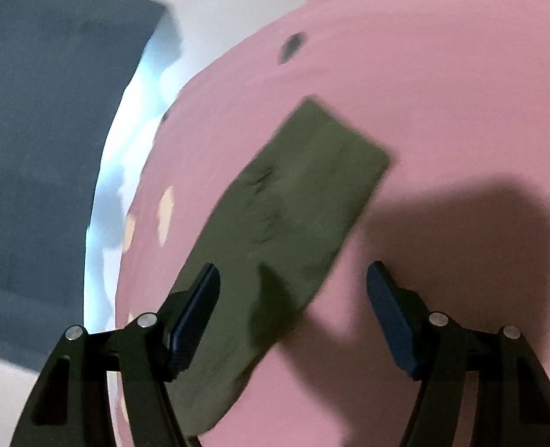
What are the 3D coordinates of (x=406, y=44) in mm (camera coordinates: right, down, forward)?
(79, -108, 125)

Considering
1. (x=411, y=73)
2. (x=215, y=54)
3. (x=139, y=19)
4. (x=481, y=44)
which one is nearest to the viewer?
(x=481, y=44)

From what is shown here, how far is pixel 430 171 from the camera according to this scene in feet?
0.34

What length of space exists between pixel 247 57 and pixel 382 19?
0.23 m

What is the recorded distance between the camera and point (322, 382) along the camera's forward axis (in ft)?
0.40

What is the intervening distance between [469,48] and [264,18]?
126.4 centimetres

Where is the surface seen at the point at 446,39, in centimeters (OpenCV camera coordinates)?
(9.4, -10.1, 10.3)

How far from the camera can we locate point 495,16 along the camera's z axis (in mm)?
77

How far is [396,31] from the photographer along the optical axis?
0.436ft

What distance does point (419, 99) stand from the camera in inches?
4.50

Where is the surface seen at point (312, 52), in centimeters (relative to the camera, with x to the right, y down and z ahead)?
(3.1, -14.8, 20.3)

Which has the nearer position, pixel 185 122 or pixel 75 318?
pixel 185 122

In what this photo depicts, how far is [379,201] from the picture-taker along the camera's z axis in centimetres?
12.4

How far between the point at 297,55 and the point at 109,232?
91.2 cm

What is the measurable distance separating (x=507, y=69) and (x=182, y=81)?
1.06 metres

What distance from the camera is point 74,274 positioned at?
74.2 centimetres

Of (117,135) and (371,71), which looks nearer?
(371,71)

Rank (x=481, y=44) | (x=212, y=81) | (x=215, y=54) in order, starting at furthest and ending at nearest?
(x=215, y=54) → (x=212, y=81) → (x=481, y=44)

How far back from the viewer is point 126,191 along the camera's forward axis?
2.865 ft

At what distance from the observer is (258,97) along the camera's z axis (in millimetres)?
260

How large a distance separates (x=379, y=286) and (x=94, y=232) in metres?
1.00

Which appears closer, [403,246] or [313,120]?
[403,246]

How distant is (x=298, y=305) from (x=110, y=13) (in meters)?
1.03
